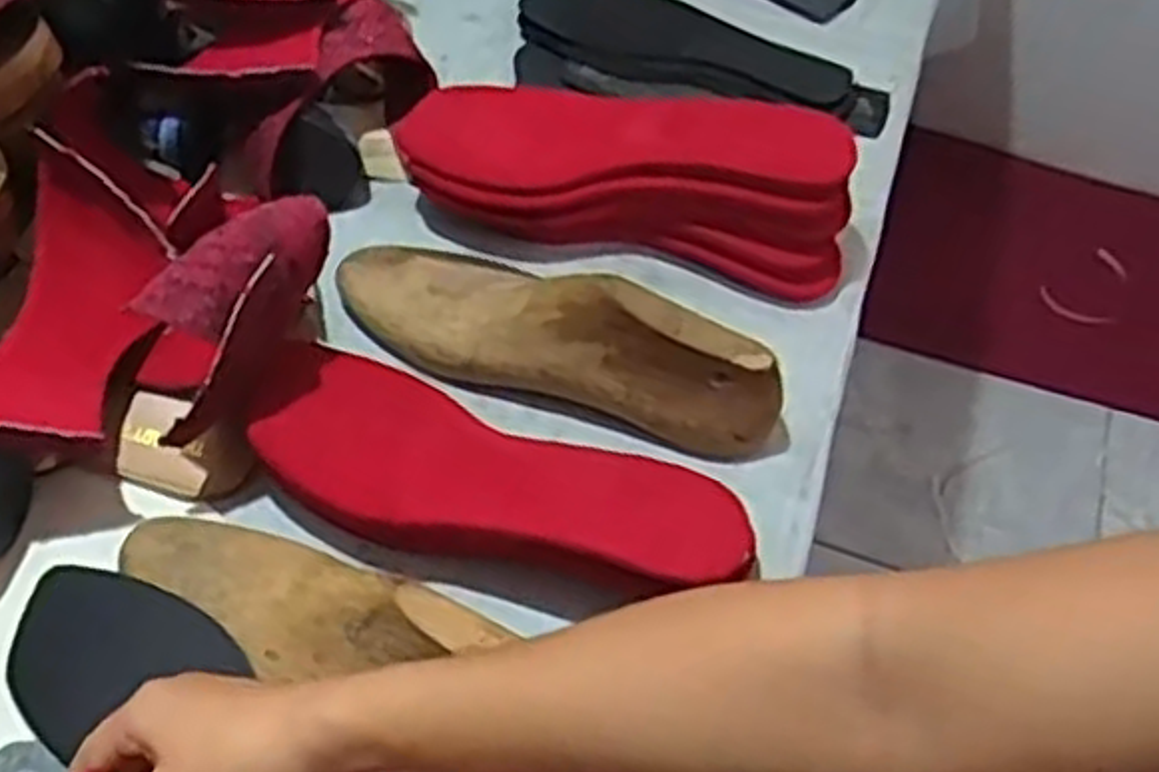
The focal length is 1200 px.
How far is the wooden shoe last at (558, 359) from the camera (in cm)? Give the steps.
Edge pixels: (337, 270), (784, 405)
Real size ≈ 23.9 cm
Size in the image = √((784 - 337)² + (405 - 270)²) = 467 px
Distance from the camera = focal length · real size / size in the image = 1200 · 23.9 / 467 = 61.4 cm
